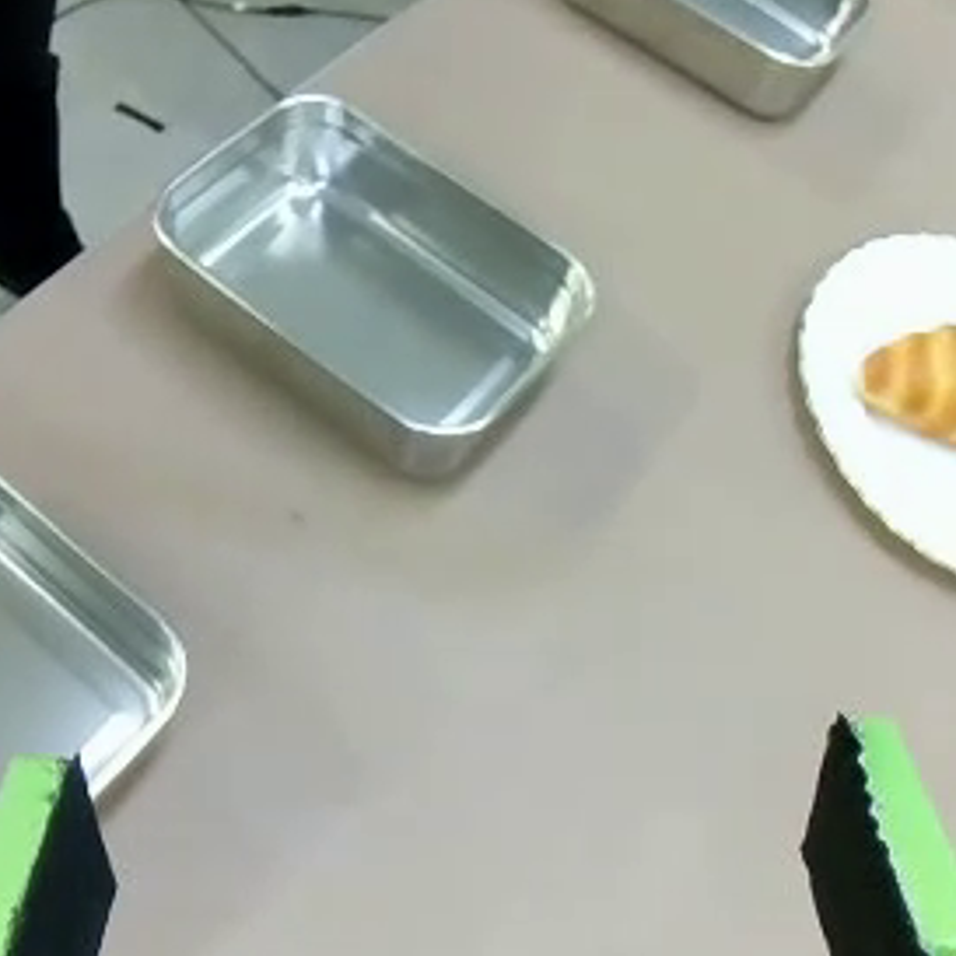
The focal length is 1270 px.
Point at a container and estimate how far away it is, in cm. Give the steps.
Position in the image: (365, 278)
Endpoints: (203, 162), (531, 396)
Size in the image = √((531 - 203)² + (396 - 162)²) = 403 px
Real size ≈ 18.8 cm
Distance = focal length · real size / size in the image = 1270 · 18.8 / 403 = 59.2 cm
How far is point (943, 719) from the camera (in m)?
0.534
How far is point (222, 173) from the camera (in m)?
0.591
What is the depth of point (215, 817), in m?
0.478
